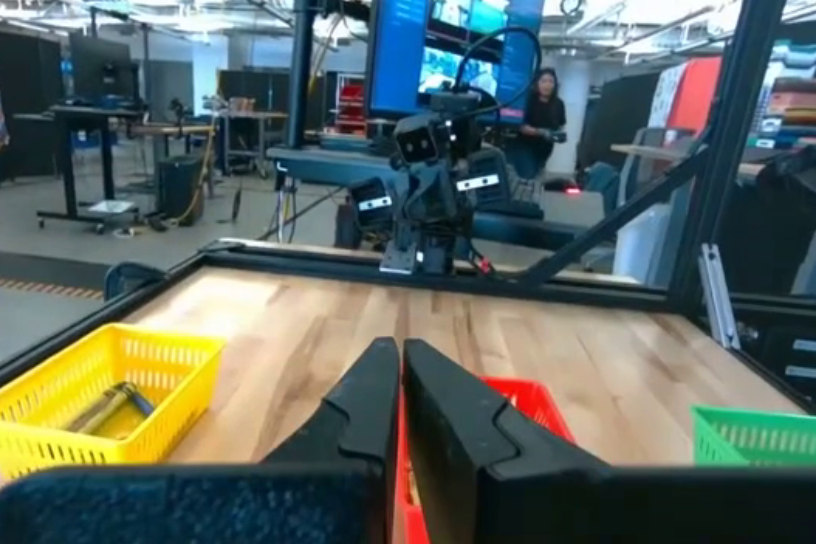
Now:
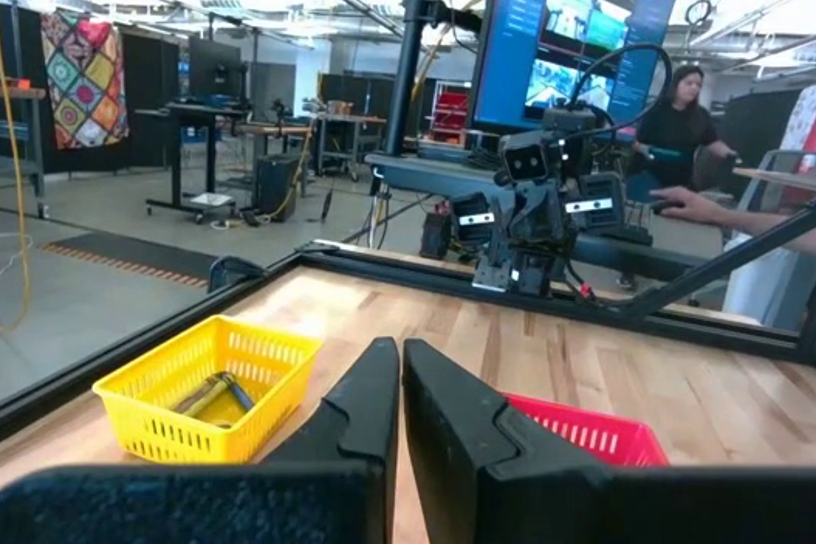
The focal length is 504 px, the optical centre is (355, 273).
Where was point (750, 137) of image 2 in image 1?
[622, 117]
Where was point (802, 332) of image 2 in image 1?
[670, 286]
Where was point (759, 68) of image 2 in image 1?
[626, 55]
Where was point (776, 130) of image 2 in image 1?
[643, 110]
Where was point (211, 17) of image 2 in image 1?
[93, 12]
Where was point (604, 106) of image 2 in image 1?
[492, 90]
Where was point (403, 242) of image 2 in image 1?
[317, 236]
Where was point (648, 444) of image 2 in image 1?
[544, 401]
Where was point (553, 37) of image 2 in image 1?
[439, 26]
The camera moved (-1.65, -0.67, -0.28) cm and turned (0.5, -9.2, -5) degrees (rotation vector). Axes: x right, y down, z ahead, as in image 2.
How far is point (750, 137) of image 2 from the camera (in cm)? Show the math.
In image 1: (622, 117)
Lens distortion: small
Without the rotation = (622, 117) rotated by (-0.5, 9.2, 5) degrees = (750, 135)
Disparity in y = 135 - 137 = -2 px, too small to triangulate
Depth by eye ≈ 346.7 cm
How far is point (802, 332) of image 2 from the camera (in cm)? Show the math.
In image 1: (670, 286)
Lens distortion: small
Without the rotation = (670, 286) rotated by (-0.5, 9.2, 5) degrees = (793, 327)
Disparity in x = 793 - 802 = -9 px, too small to triangulate
Depth by eye ≈ 64.5 cm
